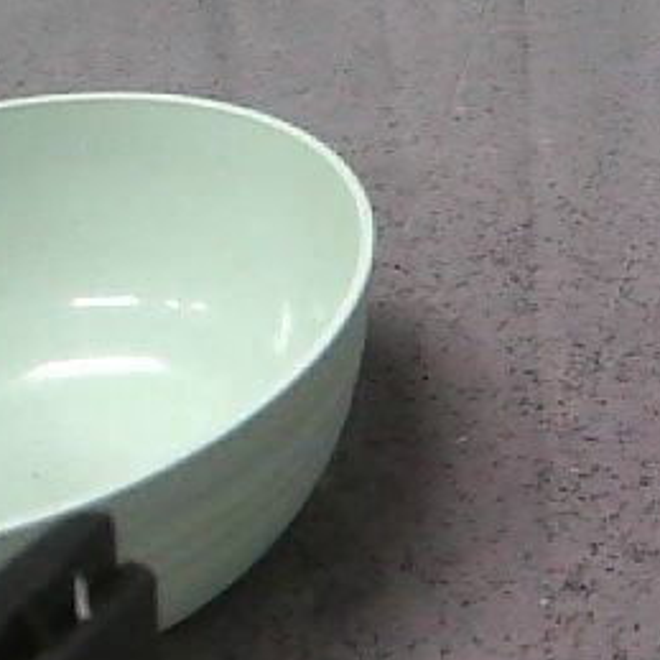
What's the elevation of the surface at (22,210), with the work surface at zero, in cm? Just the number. 6.6
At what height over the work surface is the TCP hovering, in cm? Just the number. 18.6
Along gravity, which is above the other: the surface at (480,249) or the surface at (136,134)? surface at (136,134)
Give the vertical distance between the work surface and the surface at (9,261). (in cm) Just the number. 5.1
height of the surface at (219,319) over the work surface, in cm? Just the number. 3.1
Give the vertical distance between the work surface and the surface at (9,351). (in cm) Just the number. 2.7
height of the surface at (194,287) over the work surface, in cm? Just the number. 3.8
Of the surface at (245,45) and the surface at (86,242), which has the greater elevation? surface at (86,242)
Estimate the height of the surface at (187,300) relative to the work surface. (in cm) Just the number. 3.4
